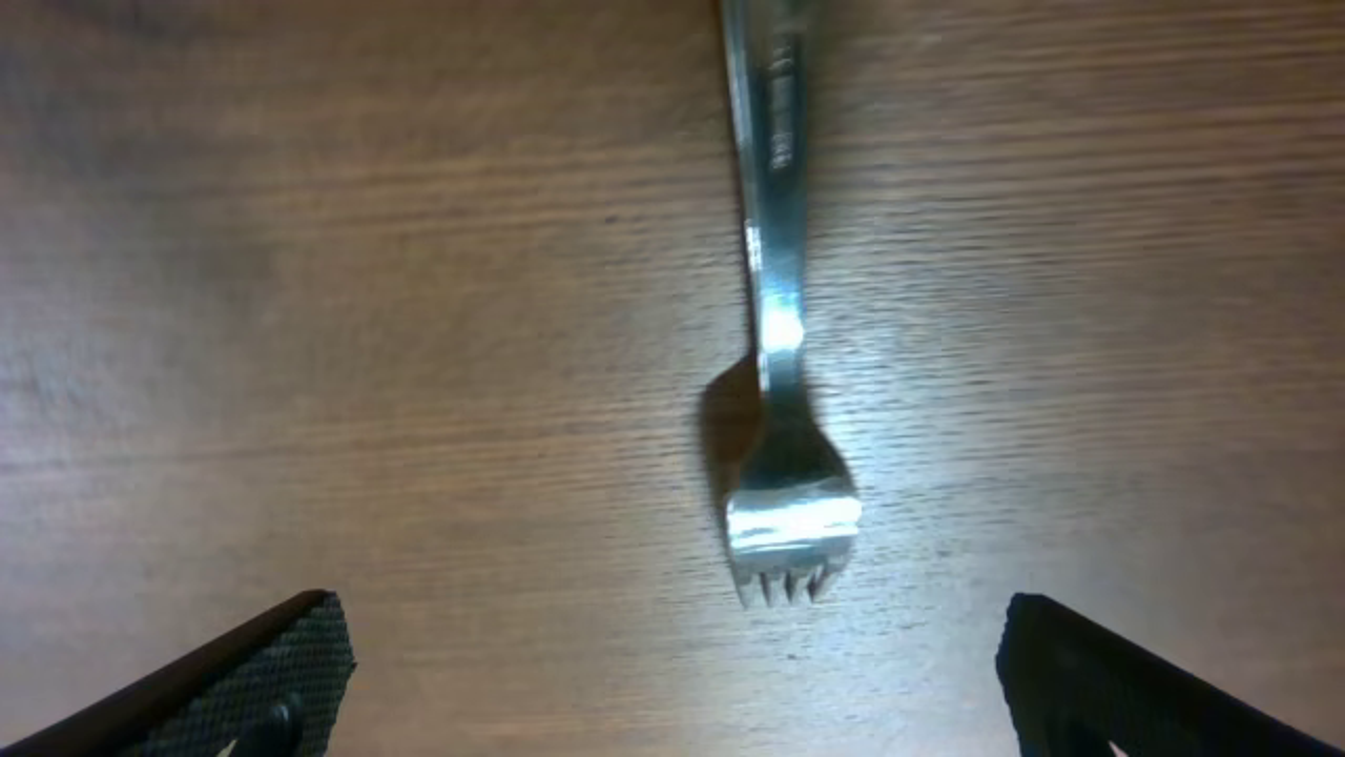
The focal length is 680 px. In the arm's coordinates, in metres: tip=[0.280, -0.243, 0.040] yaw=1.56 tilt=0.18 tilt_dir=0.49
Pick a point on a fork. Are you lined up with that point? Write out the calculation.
Fork: at (791, 514)
Spot straight below the gripper: (645, 413)
Gap right in the image: about 0.029 m
Gap up in the image: about -0.020 m
Image right, in the arm's axes = (cos(yaw), sin(yaw)) = (cos(1.56), sin(1.56)) = (0.011, 1.000)
Image up, in the arm's axes = (-sin(yaw), cos(yaw)) = (-1.000, 0.011)
Move = gap right * image right + gap up * image up = 0.029 * (0.011, 1.000) + (-0.020) * (-1.000, 0.011) = (0.020, 0.029) m
Target = tip + move = (0.280, -0.243) + (0.020, 0.029) = (0.300, -0.214) m
Distance to move = sqrt(0.020^2 + 0.029^2) = 0.035 m
Lined up (within 0.02 m)? 0.035 >= 0.02, so no
